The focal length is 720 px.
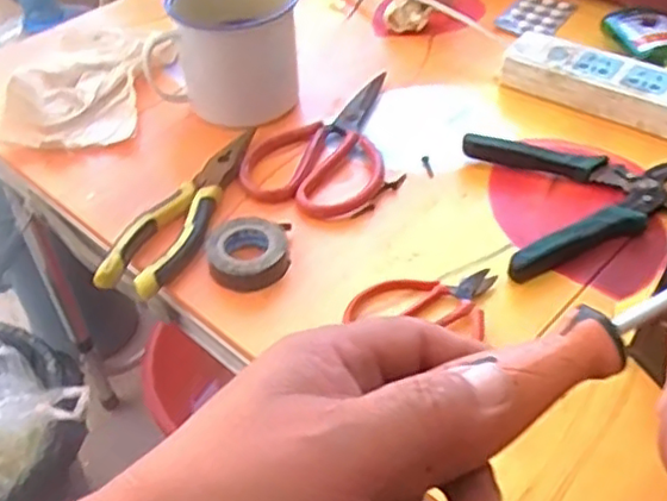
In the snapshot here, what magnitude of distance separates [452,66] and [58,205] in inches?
14.24

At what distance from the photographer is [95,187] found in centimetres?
55.3

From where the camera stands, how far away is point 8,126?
583 millimetres

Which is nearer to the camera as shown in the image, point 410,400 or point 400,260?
point 410,400

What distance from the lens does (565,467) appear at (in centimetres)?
37.9

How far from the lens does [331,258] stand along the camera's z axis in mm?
496

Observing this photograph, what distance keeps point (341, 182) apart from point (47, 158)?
0.787 ft

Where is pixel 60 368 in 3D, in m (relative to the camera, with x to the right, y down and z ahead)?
(-0.308, 0.133, 0.798)

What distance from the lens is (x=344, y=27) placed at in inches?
28.11

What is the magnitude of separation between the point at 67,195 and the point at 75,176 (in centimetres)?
1.9

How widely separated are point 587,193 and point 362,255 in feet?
0.57

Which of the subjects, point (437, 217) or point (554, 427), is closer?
point (554, 427)

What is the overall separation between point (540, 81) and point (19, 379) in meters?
0.63

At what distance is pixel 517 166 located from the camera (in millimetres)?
545

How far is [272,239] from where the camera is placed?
1.572ft

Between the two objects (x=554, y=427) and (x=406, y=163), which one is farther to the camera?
(x=406, y=163)

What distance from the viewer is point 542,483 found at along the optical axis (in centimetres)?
37.2

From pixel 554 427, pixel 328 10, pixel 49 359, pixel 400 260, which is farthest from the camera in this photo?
pixel 49 359

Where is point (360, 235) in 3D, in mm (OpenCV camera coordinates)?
(19, -11, 512)

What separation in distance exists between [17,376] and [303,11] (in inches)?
20.37

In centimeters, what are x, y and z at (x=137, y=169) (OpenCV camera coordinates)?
(-15.7, -6.5, 56.7)

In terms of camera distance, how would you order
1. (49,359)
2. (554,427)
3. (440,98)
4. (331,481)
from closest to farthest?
(331,481), (554,427), (440,98), (49,359)

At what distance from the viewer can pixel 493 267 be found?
47.3cm
